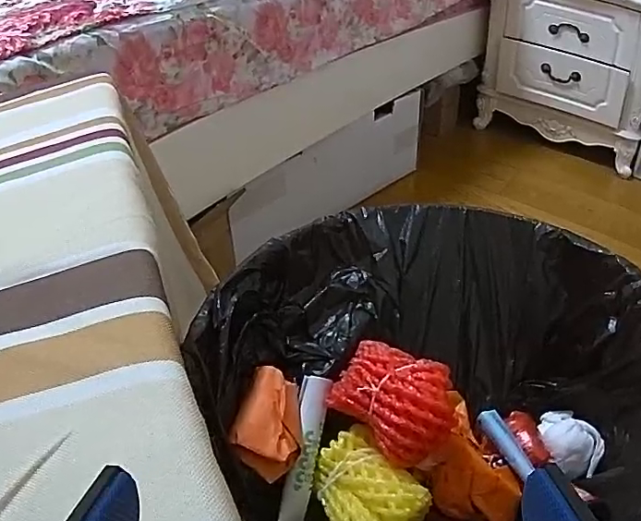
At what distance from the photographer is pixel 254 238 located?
3.915 ft

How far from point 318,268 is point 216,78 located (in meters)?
0.635

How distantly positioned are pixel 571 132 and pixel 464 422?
61.40 inches

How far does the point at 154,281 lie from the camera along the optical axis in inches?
7.85

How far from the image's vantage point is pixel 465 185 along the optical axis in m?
1.497

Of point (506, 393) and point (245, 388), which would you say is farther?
point (506, 393)

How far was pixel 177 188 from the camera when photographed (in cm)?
91.0

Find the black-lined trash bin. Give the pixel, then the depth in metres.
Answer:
(635, 321), 0.297 metres

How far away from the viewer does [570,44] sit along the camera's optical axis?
145.8cm

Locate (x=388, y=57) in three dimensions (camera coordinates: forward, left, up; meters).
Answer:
(1.270, -0.155, 0.477)

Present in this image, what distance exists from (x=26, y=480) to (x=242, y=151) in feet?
2.980

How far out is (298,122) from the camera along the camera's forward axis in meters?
1.100

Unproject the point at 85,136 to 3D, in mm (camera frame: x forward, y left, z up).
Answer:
(300, 133, 73)

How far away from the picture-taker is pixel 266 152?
1.057 m

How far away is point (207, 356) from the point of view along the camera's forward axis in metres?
0.267

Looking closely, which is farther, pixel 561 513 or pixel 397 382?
pixel 397 382

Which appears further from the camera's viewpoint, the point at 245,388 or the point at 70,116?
the point at 70,116

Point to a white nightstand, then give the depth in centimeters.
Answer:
[571,42], 145.4 centimeters

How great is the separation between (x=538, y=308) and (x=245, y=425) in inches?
7.87
